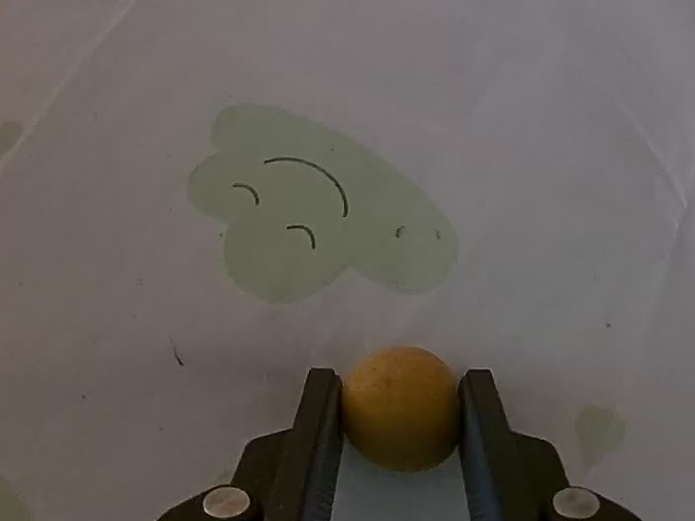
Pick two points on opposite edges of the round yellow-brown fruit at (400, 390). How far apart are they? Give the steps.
Real span ≈ 2.4 cm
Edges: (400, 346), (400, 470)
Span in pixels = 470 − 346 = 124 px
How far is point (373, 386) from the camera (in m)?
0.11
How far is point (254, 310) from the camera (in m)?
0.13
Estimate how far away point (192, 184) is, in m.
0.14
